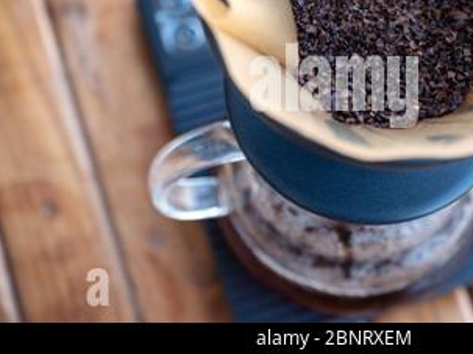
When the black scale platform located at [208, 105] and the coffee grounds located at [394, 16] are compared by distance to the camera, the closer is the coffee grounds.
